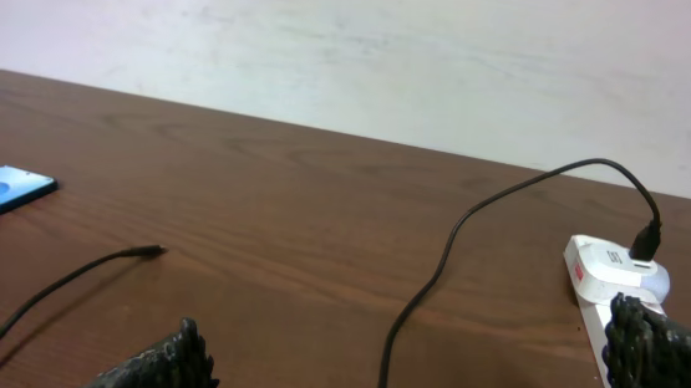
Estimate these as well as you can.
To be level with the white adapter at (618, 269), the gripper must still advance eight inches.
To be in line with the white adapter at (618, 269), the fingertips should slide seven inches to the right.
